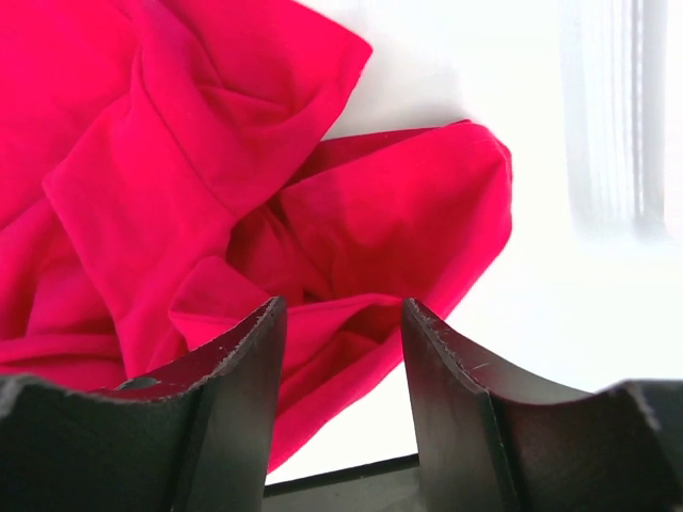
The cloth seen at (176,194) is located 108 millimeters from the end effector's fingertips.
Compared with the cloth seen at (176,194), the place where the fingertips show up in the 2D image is lower.
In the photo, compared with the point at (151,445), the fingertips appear higher.
